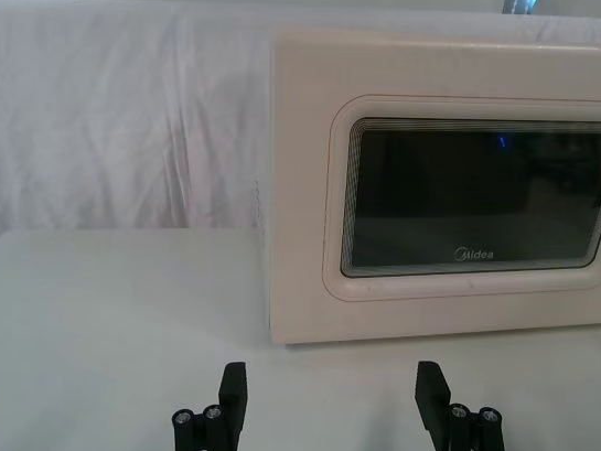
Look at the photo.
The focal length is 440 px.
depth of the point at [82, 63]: 599 mm.
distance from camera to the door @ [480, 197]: 340 mm.
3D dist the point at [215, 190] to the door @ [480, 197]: 435 mm.
